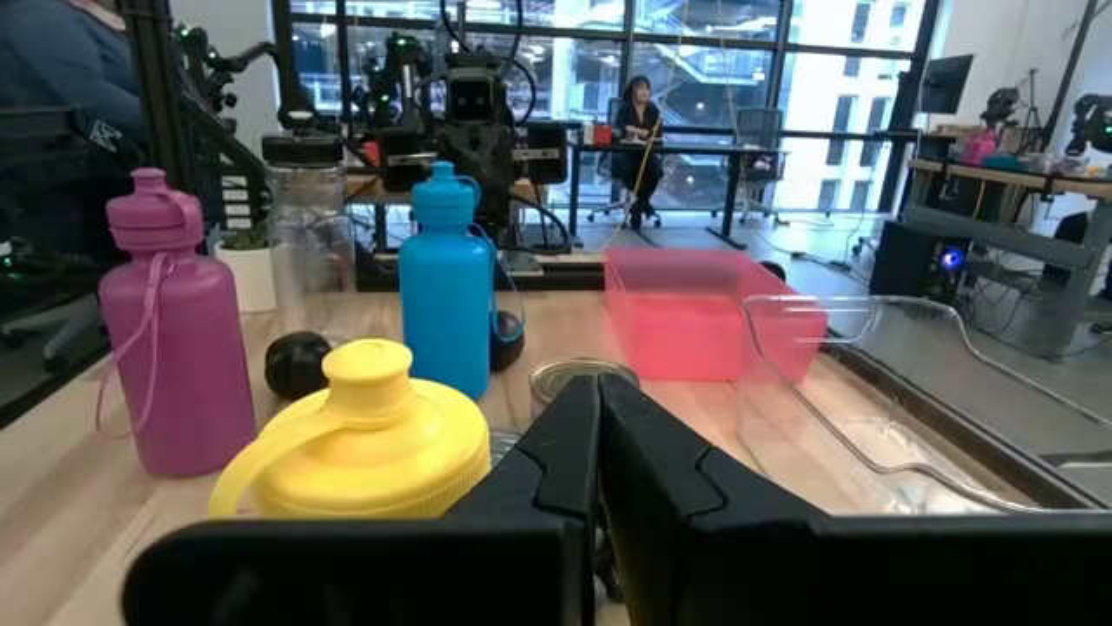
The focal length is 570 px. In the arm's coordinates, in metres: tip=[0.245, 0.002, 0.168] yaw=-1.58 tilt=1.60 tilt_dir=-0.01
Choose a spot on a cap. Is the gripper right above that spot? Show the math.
Cap: at (445, 197)
Going straight down, the gripper lands: below the image
Gap right in the image: about -0.090 m
Gap up in the image: about 0.327 m
Image right, in the arm's axes = (cos(yaw), sin(yaw)) = (cos(-1.58), sin(-1.58)) = (-0.009, -1.000)
Image up, in the arm's axes = (-sin(yaw), cos(yaw)) = (1.000, -0.009)
Move = gap right * image right + gap up * image up = -0.090 * (-0.009, -1.000) + 0.327 * (1.000, -0.009) = (0.328, 0.087) m
Goal = tip + move = (0.245, 0.002) + (0.328, 0.087) = (0.573, 0.089) m
Length of the move = sqrt(0.328^2 + 0.087^2) = 0.339 m
Lined up (within 0.02 m)? 0.339 >= 0.02, so no
